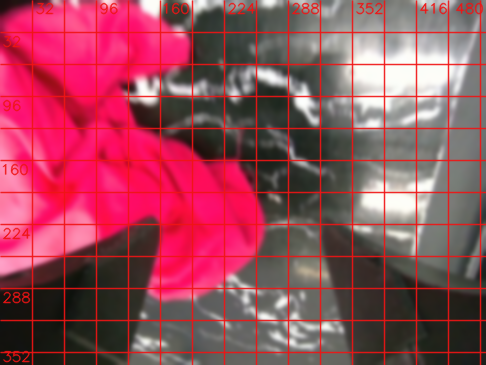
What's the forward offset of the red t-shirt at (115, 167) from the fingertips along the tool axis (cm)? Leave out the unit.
4
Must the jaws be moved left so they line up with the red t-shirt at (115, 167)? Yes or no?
Yes
